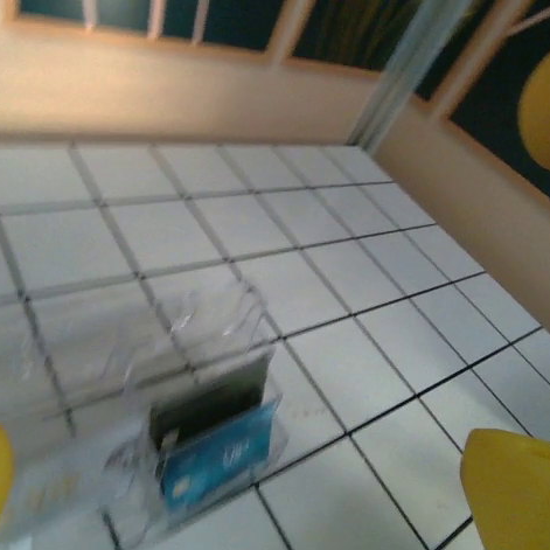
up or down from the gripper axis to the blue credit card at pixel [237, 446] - down
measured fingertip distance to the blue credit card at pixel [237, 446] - 22 cm
